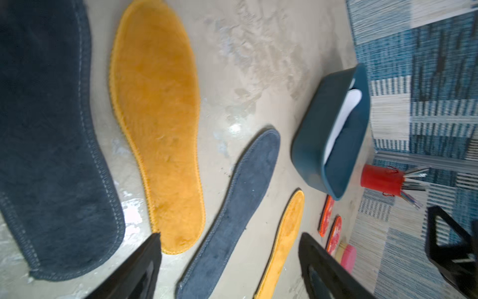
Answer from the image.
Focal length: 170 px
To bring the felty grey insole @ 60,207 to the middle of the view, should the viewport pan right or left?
left
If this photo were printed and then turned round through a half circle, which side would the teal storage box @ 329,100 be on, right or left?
left
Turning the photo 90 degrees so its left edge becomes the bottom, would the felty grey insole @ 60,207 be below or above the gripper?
below
